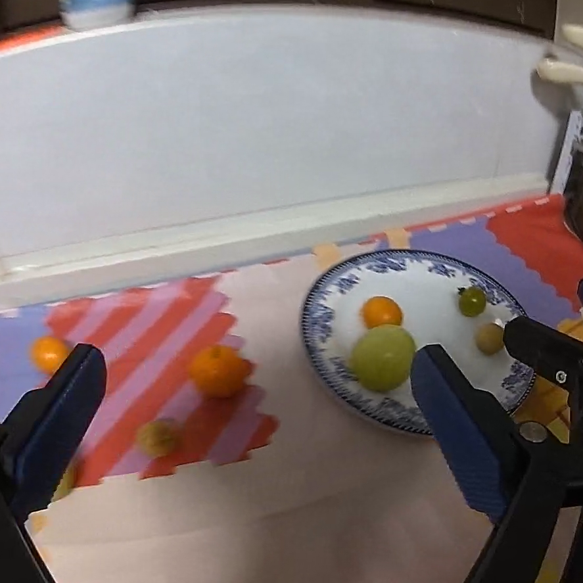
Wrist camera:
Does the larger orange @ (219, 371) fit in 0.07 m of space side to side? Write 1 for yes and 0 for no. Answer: 1
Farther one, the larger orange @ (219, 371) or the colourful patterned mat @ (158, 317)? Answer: colourful patterned mat
